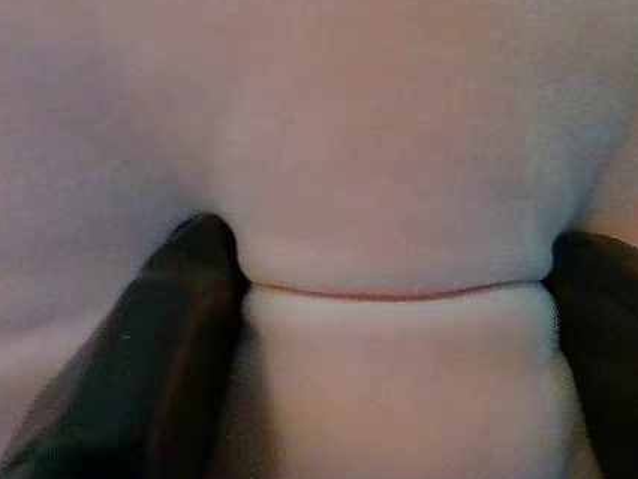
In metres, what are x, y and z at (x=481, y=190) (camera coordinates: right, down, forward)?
(0.020, -0.006, 0.076)

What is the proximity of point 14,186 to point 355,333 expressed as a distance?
0.051 m

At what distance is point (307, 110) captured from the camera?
7.2 cm

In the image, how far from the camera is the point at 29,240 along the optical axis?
0.291 feet

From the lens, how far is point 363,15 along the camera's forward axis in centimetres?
6.5

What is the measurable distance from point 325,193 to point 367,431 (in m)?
0.031

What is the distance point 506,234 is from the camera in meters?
0.080

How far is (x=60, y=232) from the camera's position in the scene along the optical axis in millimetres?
89

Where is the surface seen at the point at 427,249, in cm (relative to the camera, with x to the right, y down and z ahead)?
(1.4, 0.1, 7.9)

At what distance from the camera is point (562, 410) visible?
0.082m

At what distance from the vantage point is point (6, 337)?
93 mm

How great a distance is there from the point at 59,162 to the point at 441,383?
0.194ft

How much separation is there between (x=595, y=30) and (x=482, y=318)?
3.8cm

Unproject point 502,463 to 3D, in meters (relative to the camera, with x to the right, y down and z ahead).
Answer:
(0.024, 0.029, 0.079)

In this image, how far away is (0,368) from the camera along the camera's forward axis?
9.4 centimetres

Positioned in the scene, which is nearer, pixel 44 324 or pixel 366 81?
pixel 366 81

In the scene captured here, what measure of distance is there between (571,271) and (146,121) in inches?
2.36

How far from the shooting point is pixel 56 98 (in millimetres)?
79
